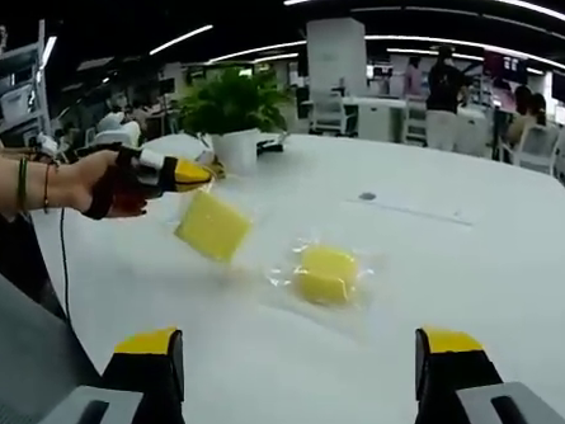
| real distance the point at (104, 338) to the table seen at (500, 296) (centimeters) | 56 |
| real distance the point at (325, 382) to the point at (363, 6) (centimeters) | 593 |
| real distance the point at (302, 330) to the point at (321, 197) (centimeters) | 38 |
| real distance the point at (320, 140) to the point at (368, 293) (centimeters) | 94 |
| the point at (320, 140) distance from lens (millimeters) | 1167 |
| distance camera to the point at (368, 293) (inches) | 13 |
